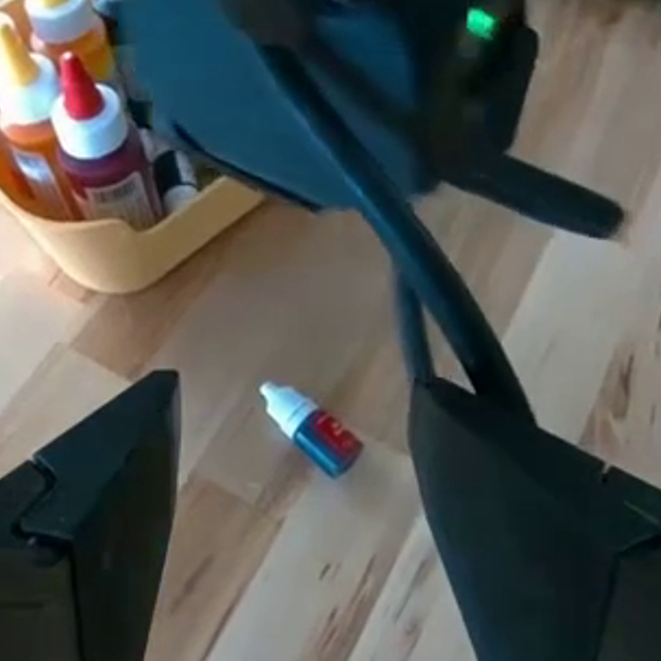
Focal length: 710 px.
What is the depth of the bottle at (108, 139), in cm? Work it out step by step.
True size ≈ 3.2 cm
Edges: (60, 157), (136, 130)
Size in pixels = √((136 - 60)² + (157 - 130)²) = 81 px
Depth = focal length · true size / size in pixels = 710 · 3.2 / 81 = 28.0 cm
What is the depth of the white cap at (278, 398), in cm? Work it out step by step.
True size ≈ 2.4 cm
Edges: (262, 384), (303, 421)
Size in pixels = √((303 - 262)² + (421 - 384)²) = 55 px
Depth = focal length · true size / size in pixels = 710 · 2.4 / 55 = 31.0 cm
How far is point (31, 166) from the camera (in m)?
0.309
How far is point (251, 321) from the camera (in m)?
0.335
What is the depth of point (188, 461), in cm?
30.1
